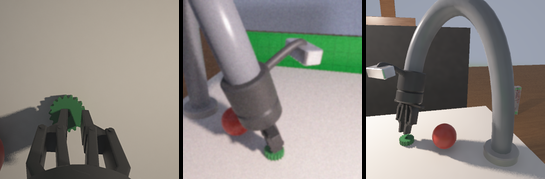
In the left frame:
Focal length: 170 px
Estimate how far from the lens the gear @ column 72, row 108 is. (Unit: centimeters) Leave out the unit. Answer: 18.4
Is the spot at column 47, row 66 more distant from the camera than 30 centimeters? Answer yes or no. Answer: No.
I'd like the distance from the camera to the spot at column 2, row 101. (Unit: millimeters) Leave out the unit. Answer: 192
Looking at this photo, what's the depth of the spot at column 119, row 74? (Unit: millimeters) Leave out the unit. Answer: 198
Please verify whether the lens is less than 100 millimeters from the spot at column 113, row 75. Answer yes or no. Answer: No.
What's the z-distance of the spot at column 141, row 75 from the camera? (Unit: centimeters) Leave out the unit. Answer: 20.0
